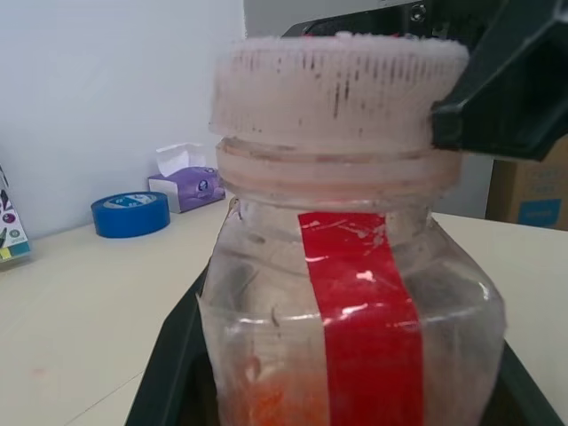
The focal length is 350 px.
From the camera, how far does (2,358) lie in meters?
0.288

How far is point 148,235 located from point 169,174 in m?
0.170

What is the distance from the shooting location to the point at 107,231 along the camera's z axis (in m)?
0.542

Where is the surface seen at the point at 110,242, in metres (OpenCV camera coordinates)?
(-0.265, 0.043, 0.528)

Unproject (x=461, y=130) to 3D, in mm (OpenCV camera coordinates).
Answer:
(31, -15, 62)

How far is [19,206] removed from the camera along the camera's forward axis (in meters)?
0.525

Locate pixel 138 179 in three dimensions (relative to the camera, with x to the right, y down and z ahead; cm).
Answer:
(-28.3, -6.7, 67.5)

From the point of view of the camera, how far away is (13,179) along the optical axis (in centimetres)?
51.5

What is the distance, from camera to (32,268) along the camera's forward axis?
45.0 cm

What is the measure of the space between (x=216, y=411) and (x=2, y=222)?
20.62 inches

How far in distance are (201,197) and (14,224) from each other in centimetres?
30.4

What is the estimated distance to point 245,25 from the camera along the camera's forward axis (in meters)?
0.823

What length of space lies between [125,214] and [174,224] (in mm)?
84

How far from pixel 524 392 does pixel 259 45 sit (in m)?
0.076

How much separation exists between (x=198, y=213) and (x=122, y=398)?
42.6 centimetres

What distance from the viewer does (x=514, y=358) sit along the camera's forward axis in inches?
2.62

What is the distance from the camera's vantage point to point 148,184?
69.2 cm

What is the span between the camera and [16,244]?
450 mm
